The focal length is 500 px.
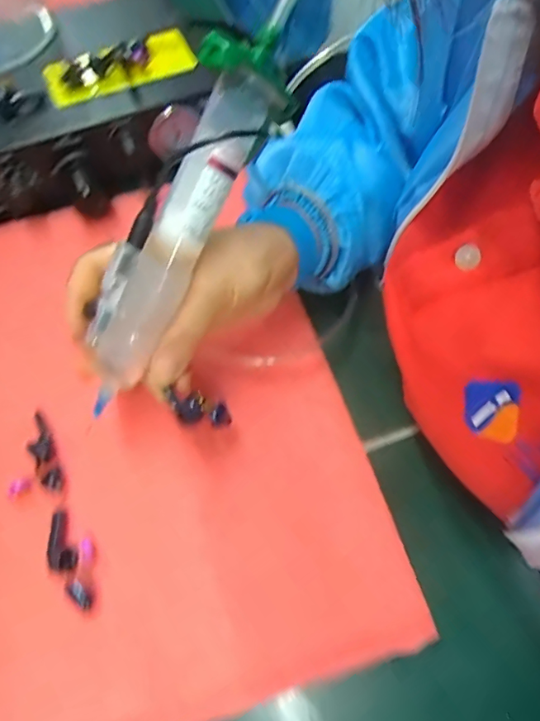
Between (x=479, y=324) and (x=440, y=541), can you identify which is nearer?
(x=479, y=324)

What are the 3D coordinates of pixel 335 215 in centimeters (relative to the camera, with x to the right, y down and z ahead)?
(4.0, -8.9, 30.5)

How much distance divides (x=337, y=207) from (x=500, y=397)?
0.536ft

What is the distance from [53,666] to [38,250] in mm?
305

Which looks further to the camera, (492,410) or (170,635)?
(170,635)

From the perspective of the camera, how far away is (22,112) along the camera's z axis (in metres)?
0.354

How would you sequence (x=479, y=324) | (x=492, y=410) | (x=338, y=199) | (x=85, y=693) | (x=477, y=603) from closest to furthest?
1. (x=492, y=410)
2. (x=479, y=324)
3. (x=85, y=693)
4. (x=477, y=603)
5. (x=338, y=199)

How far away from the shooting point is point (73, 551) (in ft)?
0.878

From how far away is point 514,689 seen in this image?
0.256m

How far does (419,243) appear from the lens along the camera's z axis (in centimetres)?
26.3

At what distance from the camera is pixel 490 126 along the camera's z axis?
211mm

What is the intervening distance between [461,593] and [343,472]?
93 millimetres

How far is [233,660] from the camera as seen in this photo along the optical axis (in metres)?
0.249

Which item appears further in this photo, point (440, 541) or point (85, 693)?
point (440, 541)

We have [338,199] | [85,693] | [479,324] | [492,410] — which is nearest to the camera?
[492,410]

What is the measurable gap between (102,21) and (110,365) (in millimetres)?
289

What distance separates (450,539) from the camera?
0.950 ft

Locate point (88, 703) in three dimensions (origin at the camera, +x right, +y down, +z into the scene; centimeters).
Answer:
(-8.9, 16.7, 24.3)

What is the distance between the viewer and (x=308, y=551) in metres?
0.269

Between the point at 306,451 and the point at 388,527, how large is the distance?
0.061 meters

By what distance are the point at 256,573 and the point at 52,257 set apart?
31.8 centimetres

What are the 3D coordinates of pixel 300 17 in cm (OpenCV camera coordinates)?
(5.2, -57.3, 83.3)

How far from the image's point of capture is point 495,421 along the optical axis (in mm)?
197
